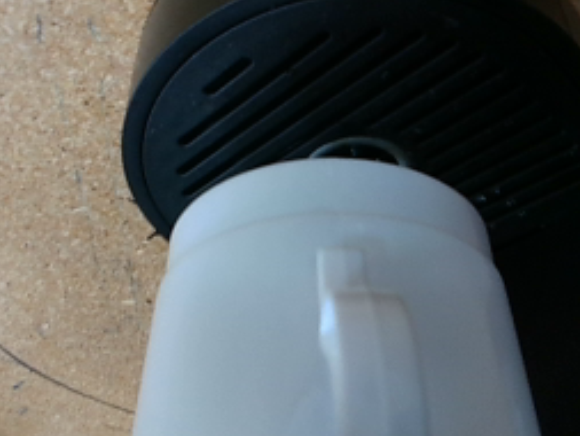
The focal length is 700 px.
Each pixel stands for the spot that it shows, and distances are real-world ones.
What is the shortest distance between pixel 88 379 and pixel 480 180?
0.234 metres

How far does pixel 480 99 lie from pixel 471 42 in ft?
0.054

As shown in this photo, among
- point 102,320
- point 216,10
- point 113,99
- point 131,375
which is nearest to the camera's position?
point 216,10

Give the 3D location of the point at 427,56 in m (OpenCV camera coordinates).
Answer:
(0.029, -0.034, 0.149)

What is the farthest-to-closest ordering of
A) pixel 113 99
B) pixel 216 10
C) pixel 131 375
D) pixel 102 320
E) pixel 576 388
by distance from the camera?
pixel 131 375
pixel 102 320
pixel 113 99
pixel 576 388
pixel 216 10

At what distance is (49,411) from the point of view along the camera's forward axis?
37.1 cm

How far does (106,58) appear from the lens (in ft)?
0.614

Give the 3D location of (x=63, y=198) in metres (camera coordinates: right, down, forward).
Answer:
(-0.075, -0.006, 0.233)

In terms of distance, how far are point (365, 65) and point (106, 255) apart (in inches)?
5.65

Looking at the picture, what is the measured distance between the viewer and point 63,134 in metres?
0.210

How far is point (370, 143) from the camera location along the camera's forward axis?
0.563 feet

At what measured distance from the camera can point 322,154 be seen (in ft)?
0.571

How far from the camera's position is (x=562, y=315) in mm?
178

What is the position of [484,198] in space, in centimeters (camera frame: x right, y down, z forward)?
(5.2, -0.5, 18.5)

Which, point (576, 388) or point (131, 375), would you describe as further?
point (131, 375)

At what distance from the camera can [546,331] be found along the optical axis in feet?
0.585

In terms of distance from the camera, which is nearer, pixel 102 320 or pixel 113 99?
pixel 113 99

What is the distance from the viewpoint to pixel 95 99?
0.652 ft

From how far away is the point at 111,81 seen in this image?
0.193m

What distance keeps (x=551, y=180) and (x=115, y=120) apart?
12.1 centimetres

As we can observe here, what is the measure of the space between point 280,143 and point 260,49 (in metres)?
0.028

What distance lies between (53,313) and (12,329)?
24mm

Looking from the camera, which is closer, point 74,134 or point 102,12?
point 102,12
